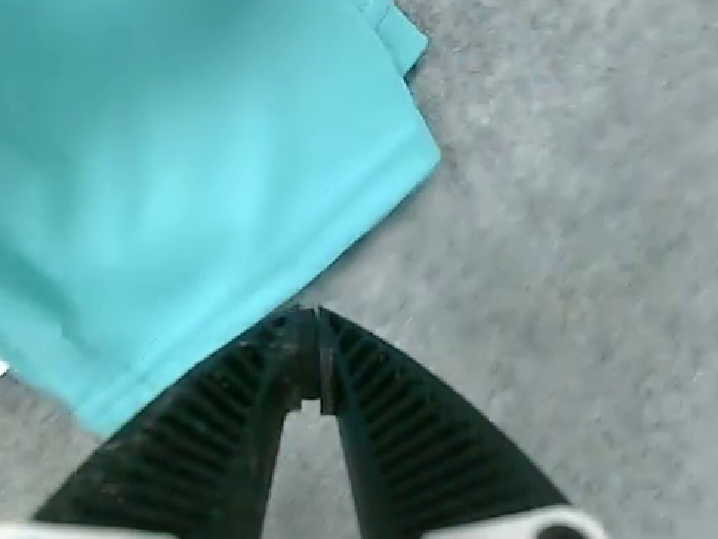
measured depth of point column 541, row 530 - 0.080 meters
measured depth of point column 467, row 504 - 0.086 meters
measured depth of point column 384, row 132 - 0.229 meters
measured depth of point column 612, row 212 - 0.257 meters
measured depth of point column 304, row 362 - 0.125 meters
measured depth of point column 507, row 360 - 0.265 meters
